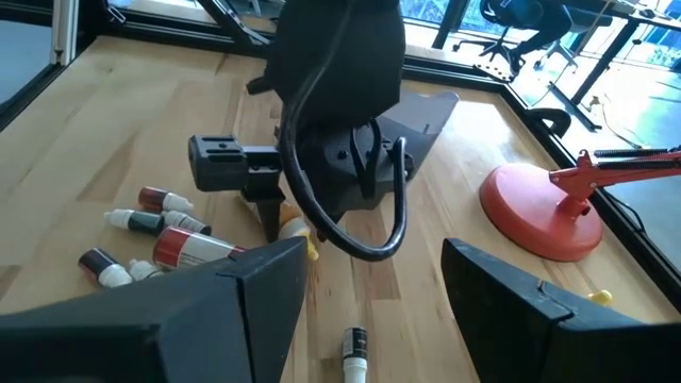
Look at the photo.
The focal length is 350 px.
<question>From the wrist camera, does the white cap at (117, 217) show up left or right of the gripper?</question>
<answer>left</answer>
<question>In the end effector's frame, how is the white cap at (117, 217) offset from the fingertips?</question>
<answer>21.1 cm to the left, 7.0 cm down and 17.5 cm forward</answer>
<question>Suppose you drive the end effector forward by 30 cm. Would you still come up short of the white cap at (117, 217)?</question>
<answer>No</answer>
